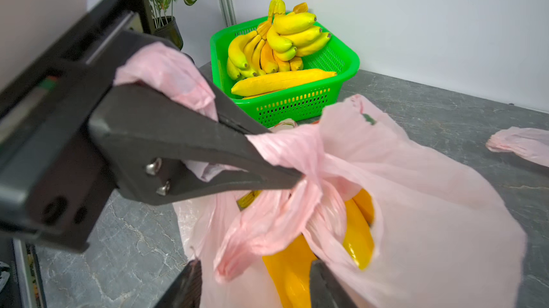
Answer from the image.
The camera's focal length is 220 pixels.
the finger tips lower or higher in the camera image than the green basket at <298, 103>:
Lower
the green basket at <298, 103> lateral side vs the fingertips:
Right
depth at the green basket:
39.4 centimeters
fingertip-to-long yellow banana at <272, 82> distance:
37.5 centimeters
